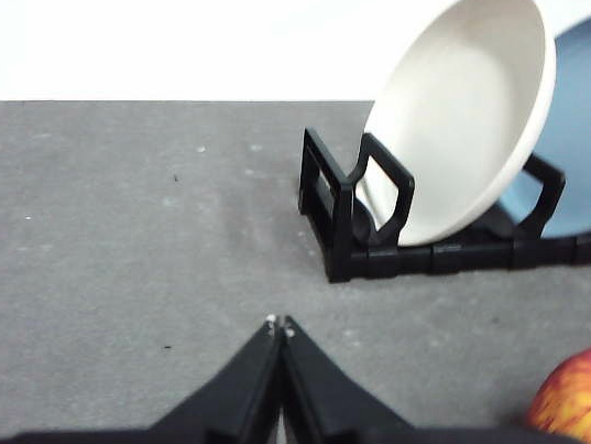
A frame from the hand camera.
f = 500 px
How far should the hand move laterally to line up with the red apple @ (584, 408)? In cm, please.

right 11.6

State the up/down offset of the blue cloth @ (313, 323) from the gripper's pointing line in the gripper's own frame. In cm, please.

Blue cloth not visible

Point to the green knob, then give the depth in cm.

Green knob not found

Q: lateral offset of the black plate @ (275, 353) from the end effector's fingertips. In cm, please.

Black plate not found

